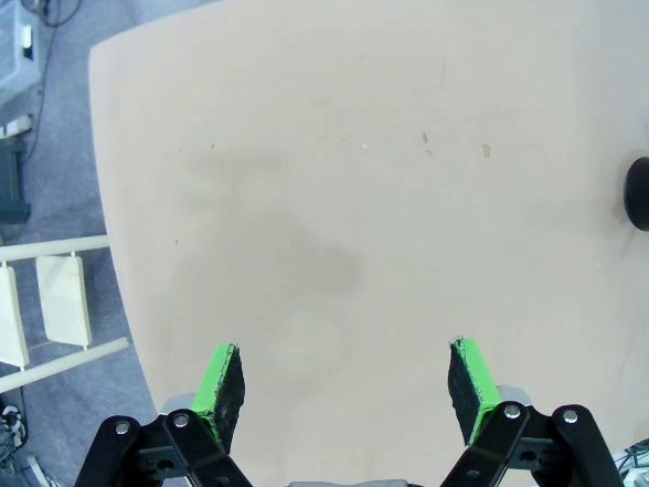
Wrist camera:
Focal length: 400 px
Prompt: Relative to the camera, is the point at <70, 470> farther off than the point at <284, 32>?
Response: yes

Prompt: How far does the camera sit from the point at <528, 105> (metres)? Round it. Leave out the unit.
Response: 0.33

Prompt: Distance of the point at <445, 99> from the lens (metres)? Round it. Leave out the unit.
Response: 0.33

